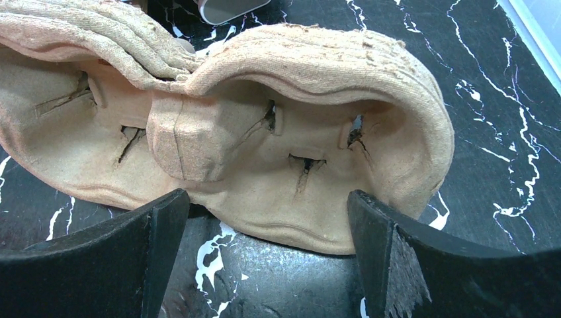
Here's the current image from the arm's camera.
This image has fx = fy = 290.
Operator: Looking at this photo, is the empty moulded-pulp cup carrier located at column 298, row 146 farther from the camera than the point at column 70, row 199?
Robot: No
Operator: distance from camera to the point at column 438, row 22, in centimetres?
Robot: 22.5 centimetres
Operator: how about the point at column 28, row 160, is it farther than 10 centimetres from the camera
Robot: Yes
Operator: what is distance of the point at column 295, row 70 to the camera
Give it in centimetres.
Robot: 9.3 centimetres
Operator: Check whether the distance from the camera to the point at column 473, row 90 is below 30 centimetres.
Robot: Yes
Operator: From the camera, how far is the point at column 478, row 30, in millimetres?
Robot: 219 millimetres
